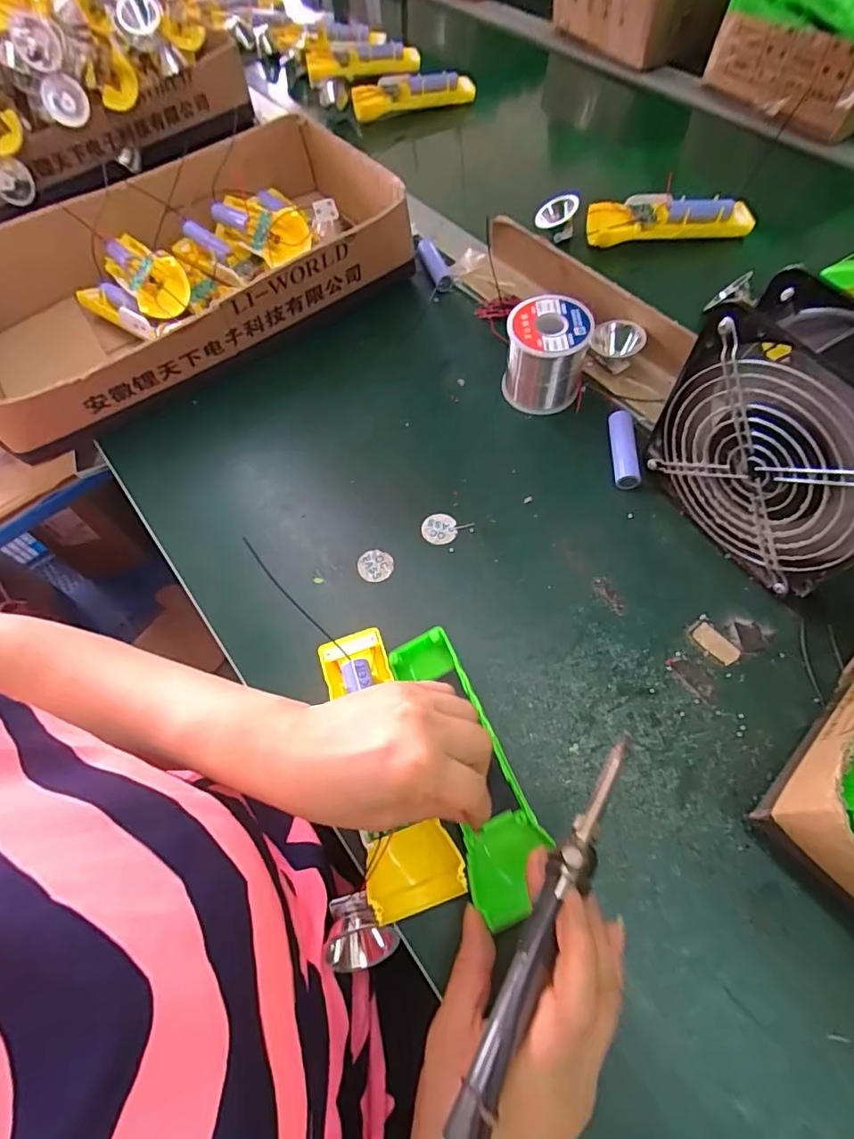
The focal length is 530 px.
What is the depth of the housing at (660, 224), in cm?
54.6
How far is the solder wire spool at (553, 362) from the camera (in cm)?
43.9
